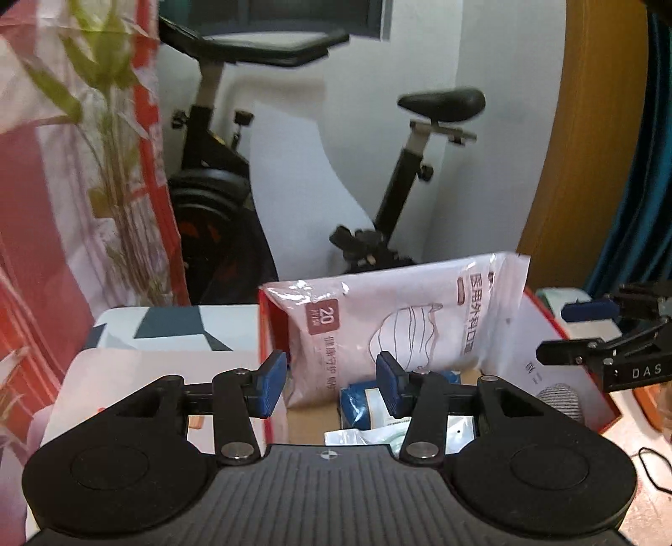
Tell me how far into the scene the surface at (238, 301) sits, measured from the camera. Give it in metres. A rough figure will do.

0.98m

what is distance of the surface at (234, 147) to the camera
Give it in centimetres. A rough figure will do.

73cm

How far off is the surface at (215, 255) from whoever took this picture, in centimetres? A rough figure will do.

87cm

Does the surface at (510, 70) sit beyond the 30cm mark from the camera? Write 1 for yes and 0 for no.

1

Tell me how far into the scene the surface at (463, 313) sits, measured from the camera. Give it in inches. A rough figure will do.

12in

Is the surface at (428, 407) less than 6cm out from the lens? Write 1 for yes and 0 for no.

0

